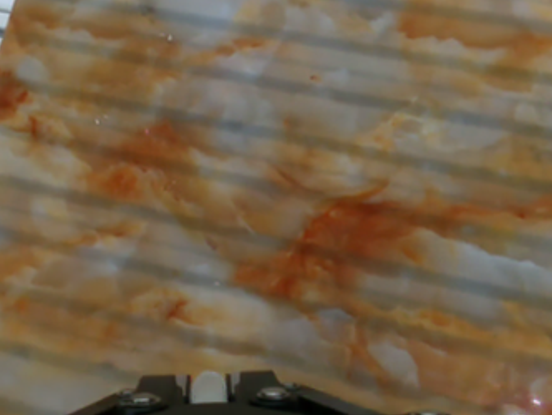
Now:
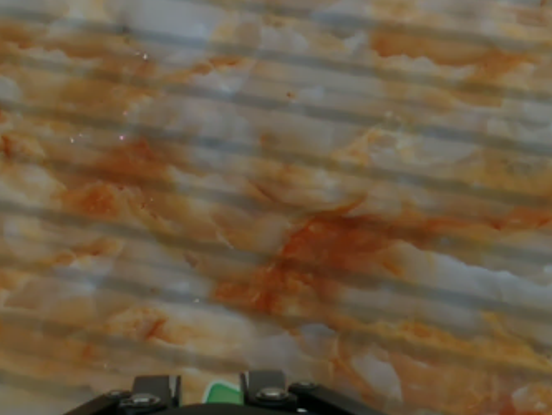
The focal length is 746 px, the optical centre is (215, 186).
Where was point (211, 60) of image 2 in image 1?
[235, 41]
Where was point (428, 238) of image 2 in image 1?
[450, 225]
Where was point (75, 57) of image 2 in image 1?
[101, 37]
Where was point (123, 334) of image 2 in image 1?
[145, 314]
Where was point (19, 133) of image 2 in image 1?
[45, 114]
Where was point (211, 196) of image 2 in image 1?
[233, 180]
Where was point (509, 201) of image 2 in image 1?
[535, 190]
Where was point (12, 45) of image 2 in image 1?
[39, 25]
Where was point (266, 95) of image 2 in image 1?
[290, 78]
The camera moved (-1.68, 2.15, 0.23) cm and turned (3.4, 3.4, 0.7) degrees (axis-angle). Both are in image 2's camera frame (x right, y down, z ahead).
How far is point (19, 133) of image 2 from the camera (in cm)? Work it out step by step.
Match in image 1: (45, 114)
Lens distortion: small
With the camera's turn undone = (45, 114) rotated by (-3.4, -3.4, -0.7) degrees = (-2, 160)
Disparity in y = 160 - 133 = 27 px
Pixels from centre = 160 - 186 = -26 px
Depth = (focal length * move down - pixels from centre * move ahead) / disparity = (746 * 2.15 - (-26) * 0.23) / 27 = (1603.9 - (-5.98)) / 27 = 1609.88 / 27 = 59.6 cm
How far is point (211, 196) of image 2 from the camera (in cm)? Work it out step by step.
Match in image 1: (233, 180)
Lens distortion: small
With the camera's turn undone = (233, 180) rotated by (-3.4, -3.4, -0.7) degrees = (189, 224)
Disparity in y = 224 - 196 = 28 px
Pixels from centre = 224 - 186 = 38 px
Depth = (focal length * move down - pixels from centre * move ahead) / disparity = (746 * 2.15 - 38 * 0.23) / 28 = (1603.9 - 8.74) / 28 = 1595.16 / 28 = 57.0 cm
